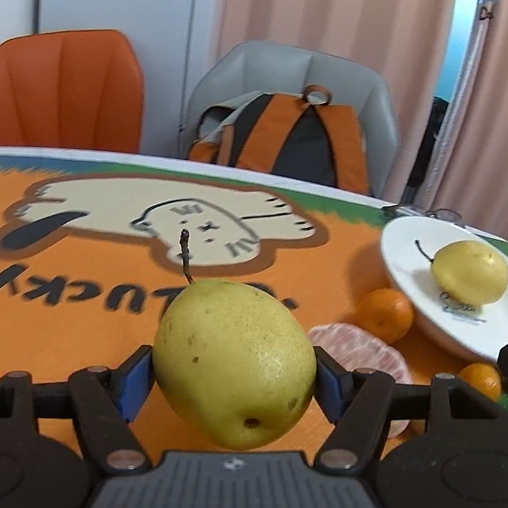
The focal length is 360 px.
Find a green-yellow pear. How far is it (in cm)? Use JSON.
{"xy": [231, 356], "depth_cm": 11.5}
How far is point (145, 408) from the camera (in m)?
0.198
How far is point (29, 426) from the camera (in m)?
0.067
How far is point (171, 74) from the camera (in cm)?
91.7
